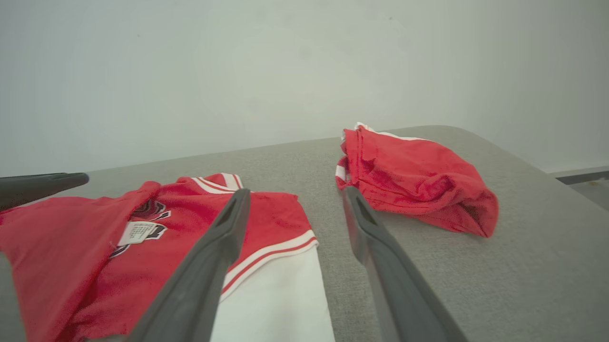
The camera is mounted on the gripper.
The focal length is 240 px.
Measured from the camera, point [265, 140] is 65.6 cm away.
The range from the camera to point [146, 290] is 19.1 cm.
Measured from the camera, point [358, 313] is 18.1 cm away.
As far as I can tell, point [177, 27] is 51.8 cm from the camera.
Between point [177, 27] and point [336, 14], the distance is 36.4 cm.
The z-distance from the camera to point [524, 173] is 31.7 cm.
The depth at point [336, 14] is 52.0 cm.
